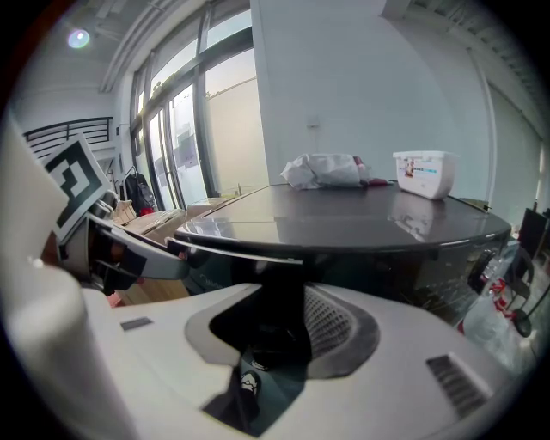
the spot at column 220, row 122 further from lens than the spot at column 397, row 241
Write 1 for yes and 0 for no.
Answer:
1
the spot at column 175, row 265 further from lens than the spot at column 235, row 124
Write 1 for yes and 0 for no.
Answer:
0
the spot at column 287, row 121 further from lens than the spot at column 320, row 258
Write 1 for yes and 0 for no.
Answer:
1
how far the spot at column 175, row 265 from the spot at column 397, row 241
Answer:
22.3 cm
Camera distance of the spot at column 287, row 118?
Answer:
80.0 cm
Any idea how far the spot at column 320, row 258 is from the spot at column 287, row 121?
Answer:
101.6 cm
Tell me the distance between the spot at column 220, row 122 and the spot at column 287, row 118.
Answer:
94.3 cm
